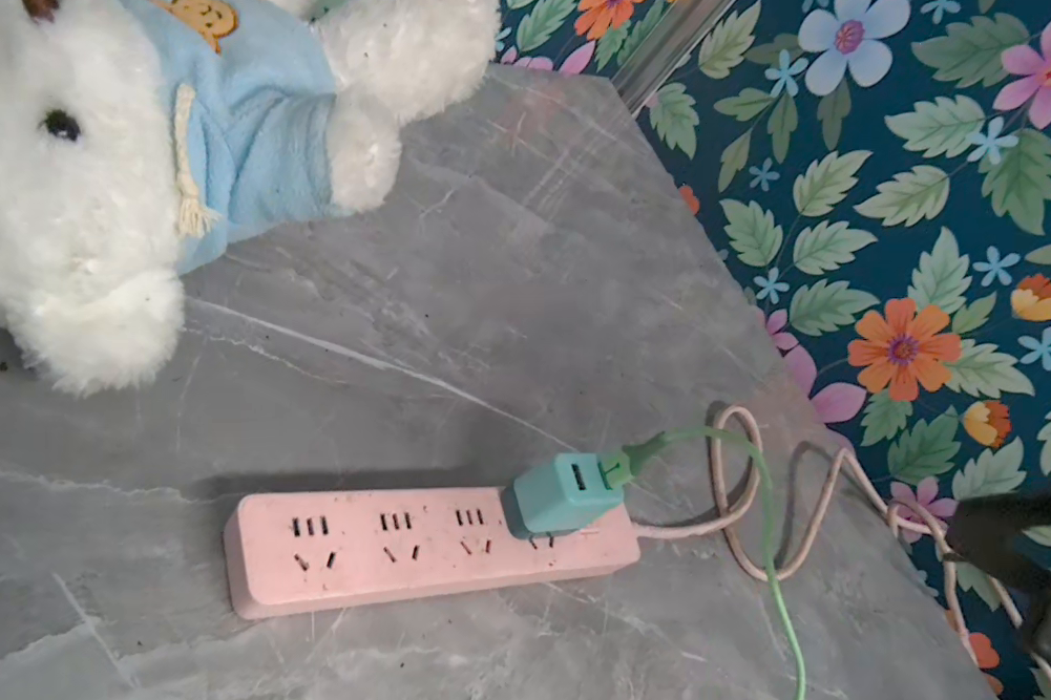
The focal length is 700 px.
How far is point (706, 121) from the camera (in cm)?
73.1
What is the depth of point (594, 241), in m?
0.583
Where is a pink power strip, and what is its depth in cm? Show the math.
Pixel: (319, 551)
Opposite edges: (425, 489), (438, 594)
Span in pixels = √((438 - 425)² + (594 - 489)²) = 106 px
True span ≈ 4.7 cm
Distance = focal length × true span / span in pixels = 700 × 4.7 / 106 = 31.0 cm
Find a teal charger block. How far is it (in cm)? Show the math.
Pixel: (564, 493)
Opposite edges: (509, 522), (603, 475)
Span in pixels = √((603 - 509)² + (522 - 475)²) = 105 px
True span ≈ 5.1 cm
Distance = focal length × true span / span in pixels = 700 × 5.1 / 105 = 34.0 cm
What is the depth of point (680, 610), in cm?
44.4
